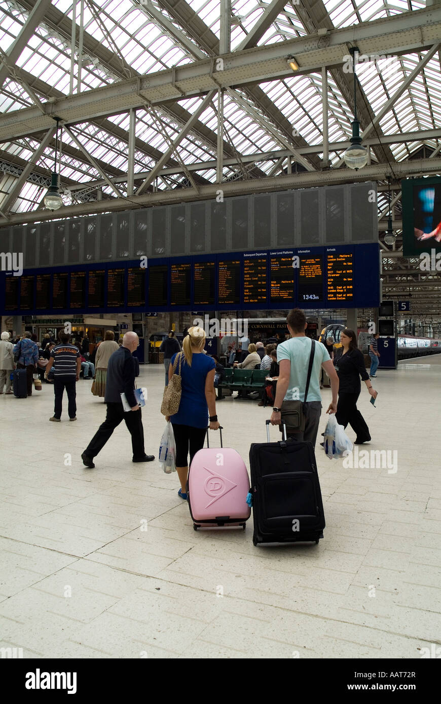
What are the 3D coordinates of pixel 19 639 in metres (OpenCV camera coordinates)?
(-0.97, 1.38, 2.32)

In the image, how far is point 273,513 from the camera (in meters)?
3.33

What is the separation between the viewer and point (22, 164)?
96.2ft

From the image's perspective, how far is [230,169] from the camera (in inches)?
1193

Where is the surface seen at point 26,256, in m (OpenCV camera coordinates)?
(-9.19, -4.54, 22.78)

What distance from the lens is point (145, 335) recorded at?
2652cm

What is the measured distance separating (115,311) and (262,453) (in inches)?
675

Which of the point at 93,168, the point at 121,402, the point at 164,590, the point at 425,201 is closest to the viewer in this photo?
the point at 164,590

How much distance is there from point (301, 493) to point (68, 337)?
651 cm

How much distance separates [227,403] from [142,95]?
8.95 m

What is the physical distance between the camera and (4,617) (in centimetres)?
251

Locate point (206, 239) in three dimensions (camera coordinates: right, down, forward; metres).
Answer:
(-0.55, -4.30, 18.36)

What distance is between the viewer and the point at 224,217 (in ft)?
59.7

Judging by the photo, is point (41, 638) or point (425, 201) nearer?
point (41, 638)

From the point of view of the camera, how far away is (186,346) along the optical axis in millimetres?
4258

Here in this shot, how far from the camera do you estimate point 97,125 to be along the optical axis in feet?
85.7

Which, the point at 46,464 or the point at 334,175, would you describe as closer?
the point at 46,464

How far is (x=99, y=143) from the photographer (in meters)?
27.6

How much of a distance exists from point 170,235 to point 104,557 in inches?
673

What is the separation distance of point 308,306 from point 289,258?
1918 mm

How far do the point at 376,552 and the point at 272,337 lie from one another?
16553 millimetres

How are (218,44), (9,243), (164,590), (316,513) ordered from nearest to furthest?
(164,590)
(316,513)
(218,44)
(9,243)

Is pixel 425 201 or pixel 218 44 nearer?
pixel 425 201
